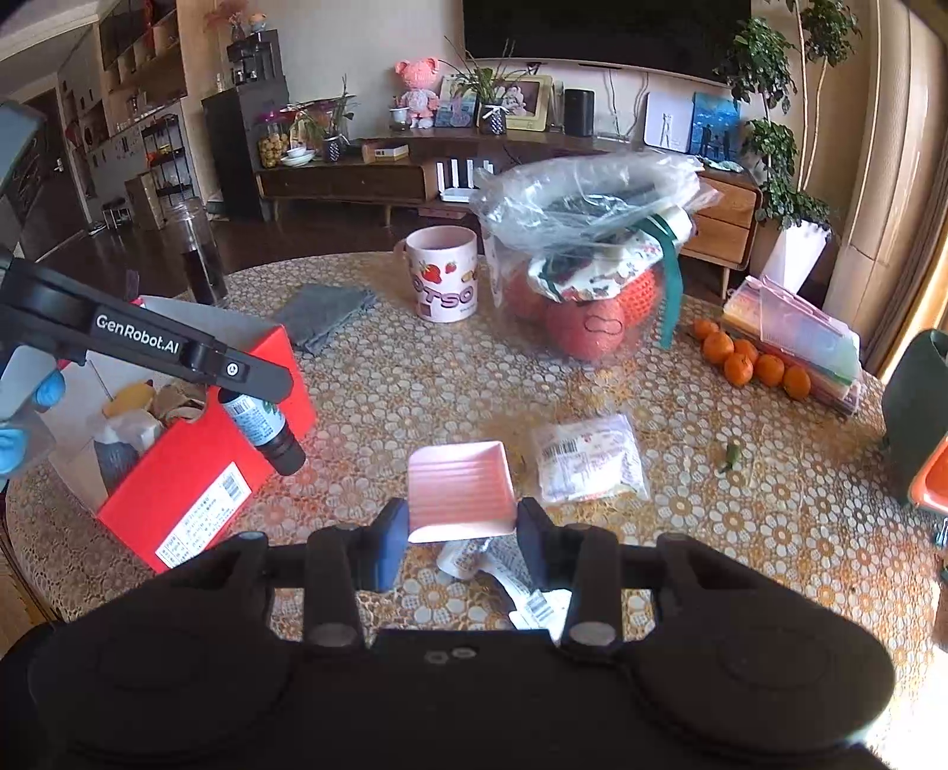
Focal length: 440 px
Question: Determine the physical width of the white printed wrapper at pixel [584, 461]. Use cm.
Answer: 7.6 cm

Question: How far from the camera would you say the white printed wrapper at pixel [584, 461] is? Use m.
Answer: 0.308 m

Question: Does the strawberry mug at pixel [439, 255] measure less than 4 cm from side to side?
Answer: no

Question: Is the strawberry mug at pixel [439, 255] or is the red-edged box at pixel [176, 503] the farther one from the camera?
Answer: the strawberry mug

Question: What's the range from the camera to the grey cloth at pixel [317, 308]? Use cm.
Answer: 54.2 cm

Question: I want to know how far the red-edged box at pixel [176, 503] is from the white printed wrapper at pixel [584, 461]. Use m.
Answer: 0.297 m

